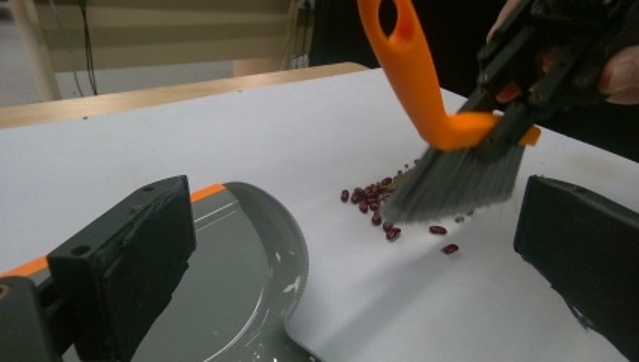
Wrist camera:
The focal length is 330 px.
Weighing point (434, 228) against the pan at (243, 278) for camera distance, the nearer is the pan at (243, 278).
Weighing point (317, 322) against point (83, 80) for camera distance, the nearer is point (317, 322).
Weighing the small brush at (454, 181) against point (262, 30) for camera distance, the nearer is the small brush at (454, 181).
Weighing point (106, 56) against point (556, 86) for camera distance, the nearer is point (556, 86).
